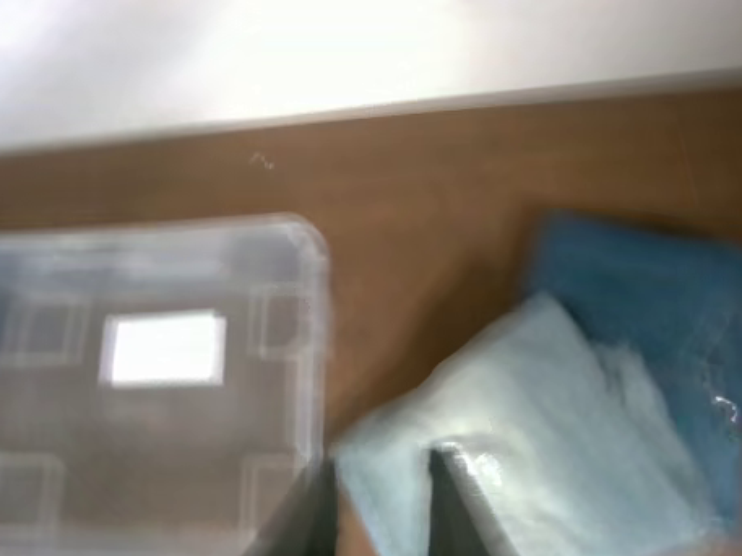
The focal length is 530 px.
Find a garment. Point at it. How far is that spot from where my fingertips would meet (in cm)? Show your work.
Where the fingertips would meet: pixel (359, 484), depth ≈ 9.5 cm
Garment: pixel (539, 405), depth ≈ 41.2 cm
Ahead = object depth - fingertip depth = 41.2 - 9.5 = 31.7 cm
Right of the fingertips ≈ 14.0 cm
Down from the fingertips ≈ 5.5 cm
Distance = √(ahead² + right² + down²) = √(31.7² + 14.0² + 5.5²) = 35.1 cm
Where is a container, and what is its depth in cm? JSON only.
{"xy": [90, 397], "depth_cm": 55.6}
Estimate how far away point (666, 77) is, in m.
0.573
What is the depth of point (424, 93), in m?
0.600
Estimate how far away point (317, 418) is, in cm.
51.9
